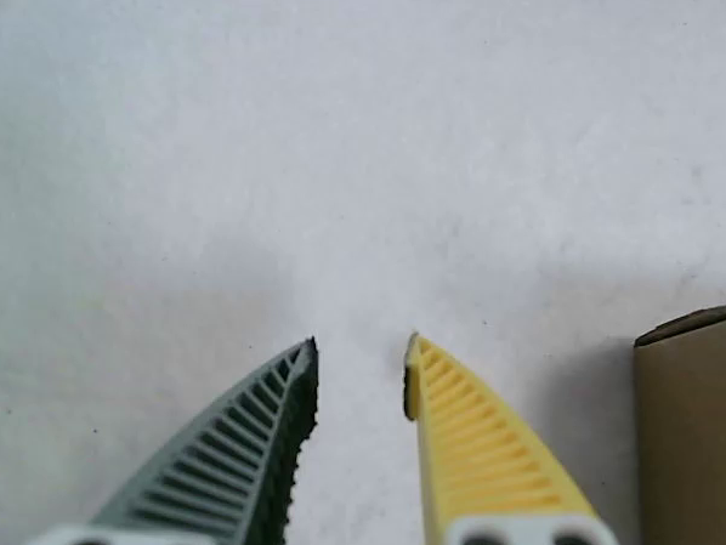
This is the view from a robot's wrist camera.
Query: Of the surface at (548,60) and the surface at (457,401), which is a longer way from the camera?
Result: surface at (548,60)
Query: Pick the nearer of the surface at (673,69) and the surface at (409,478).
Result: surface at (409,478)
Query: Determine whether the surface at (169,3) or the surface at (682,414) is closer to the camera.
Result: surface at (682,414)
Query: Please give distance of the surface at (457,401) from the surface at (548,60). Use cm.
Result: 17.4
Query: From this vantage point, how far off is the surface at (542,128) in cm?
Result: 22.1
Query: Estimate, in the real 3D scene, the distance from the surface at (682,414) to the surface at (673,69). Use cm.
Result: 15.1
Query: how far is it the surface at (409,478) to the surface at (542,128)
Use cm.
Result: 14.4
